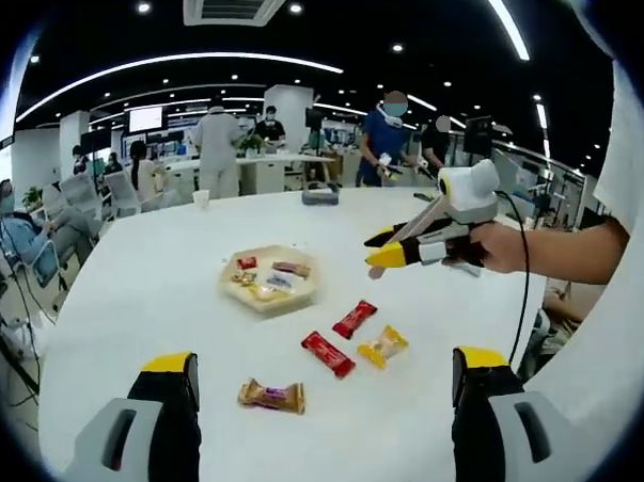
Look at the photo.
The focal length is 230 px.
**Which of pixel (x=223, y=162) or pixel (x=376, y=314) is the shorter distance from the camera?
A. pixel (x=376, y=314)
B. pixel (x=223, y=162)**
A. pixel (x=376, y=314)

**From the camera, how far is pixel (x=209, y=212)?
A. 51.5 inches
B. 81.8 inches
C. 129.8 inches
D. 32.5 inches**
D. 32.5 inches

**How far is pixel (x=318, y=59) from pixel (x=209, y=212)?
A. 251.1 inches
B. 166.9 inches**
B. 166.9 inches

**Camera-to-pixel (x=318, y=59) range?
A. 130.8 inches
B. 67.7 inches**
A. 130.8 inches

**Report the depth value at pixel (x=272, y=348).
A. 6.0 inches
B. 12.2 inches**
B. 12.2 inches

